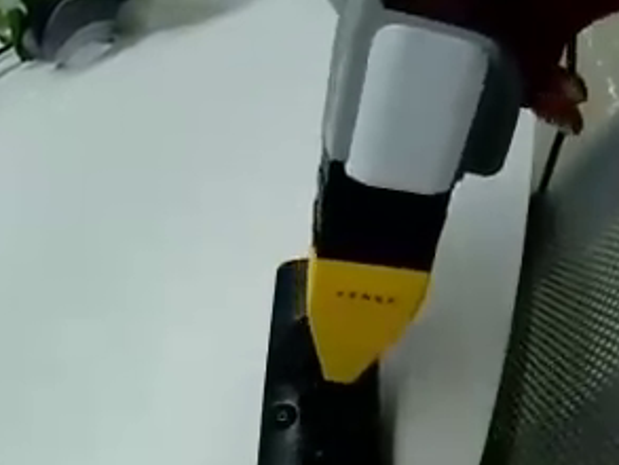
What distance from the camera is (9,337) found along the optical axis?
173 millimetres

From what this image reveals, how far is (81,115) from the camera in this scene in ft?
1.106

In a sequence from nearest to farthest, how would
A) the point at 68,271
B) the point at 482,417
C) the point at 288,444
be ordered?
the point at 288,444, the point at 482,417, the point at 68,271

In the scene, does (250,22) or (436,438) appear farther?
(250,22)

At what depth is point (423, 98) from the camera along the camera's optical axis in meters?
0.077

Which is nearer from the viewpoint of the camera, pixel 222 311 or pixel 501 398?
pixel 501 398

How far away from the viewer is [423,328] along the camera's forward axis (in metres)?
0.168

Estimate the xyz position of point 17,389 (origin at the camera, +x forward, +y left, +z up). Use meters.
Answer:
(0.152, 0.126, -0.060)

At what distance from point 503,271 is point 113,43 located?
20.58 inches

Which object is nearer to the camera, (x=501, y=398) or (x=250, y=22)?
(x=501, y=398)

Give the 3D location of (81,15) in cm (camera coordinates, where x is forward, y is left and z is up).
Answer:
(41.6, 25.2, 25.8)

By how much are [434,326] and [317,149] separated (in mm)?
135

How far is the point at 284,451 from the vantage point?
0.113m

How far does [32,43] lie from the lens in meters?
0.465

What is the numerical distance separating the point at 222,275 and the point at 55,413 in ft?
0.303

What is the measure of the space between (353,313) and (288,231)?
0.107 meters

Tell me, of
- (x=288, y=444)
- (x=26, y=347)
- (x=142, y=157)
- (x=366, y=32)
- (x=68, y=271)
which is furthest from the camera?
(x=142, y=157)

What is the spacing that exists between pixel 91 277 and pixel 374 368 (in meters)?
0.140

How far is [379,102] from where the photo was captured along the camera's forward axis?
0.079m

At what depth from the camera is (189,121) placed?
301 millimetres

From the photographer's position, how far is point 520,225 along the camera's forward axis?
8.31 inches

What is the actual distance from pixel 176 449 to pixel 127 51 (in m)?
0.455

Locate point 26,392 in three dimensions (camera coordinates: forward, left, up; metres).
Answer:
(0.152, 0.120, -0.060)
